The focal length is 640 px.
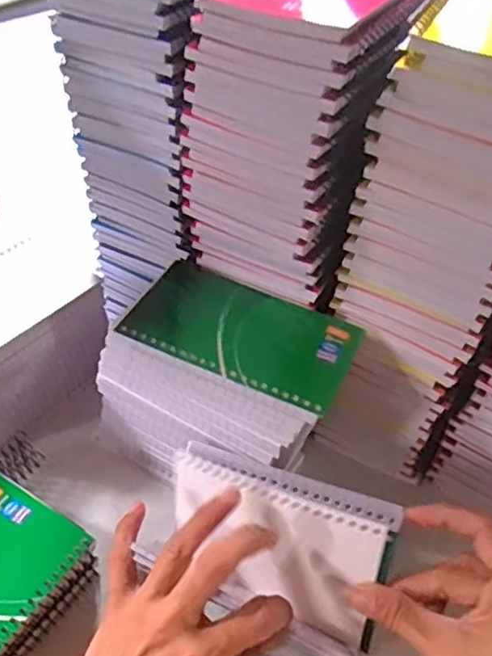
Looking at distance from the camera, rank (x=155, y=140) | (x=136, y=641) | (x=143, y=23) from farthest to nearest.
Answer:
1. (x=155, y=140)
2. (x=143, y=23)
3. (x=136, y=641)

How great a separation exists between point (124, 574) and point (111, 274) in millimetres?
238

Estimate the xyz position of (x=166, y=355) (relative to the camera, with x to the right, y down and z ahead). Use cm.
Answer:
(-4.6, 1.6, 36.5)

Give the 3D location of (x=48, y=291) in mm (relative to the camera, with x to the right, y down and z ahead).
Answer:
(-157, -29, 501)

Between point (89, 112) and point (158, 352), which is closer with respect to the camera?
point (158, 352)

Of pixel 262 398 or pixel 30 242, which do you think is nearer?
pixel 262 398

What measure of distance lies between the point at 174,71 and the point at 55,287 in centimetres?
21.2

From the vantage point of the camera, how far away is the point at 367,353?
40.6 cm

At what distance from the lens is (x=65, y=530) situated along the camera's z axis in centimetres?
36.5

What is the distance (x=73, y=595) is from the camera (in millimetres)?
373

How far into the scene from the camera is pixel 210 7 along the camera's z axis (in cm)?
33.1

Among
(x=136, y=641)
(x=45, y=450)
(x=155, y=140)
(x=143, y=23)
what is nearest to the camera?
(x=136, y=641)

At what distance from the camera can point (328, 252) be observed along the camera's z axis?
1.279 feet

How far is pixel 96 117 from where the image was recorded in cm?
40.9

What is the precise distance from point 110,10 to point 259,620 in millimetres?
331

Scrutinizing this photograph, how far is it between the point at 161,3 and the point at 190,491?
0.891 feet

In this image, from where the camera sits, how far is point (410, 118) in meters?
0.33

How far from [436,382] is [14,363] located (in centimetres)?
26.9

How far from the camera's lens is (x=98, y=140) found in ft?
1.39

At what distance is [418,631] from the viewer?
1.023 ft

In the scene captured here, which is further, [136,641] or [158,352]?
[158,352]

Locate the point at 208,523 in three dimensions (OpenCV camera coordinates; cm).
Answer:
(-2.0, 10.4, 32.8)

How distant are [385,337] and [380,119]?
0.422 feet
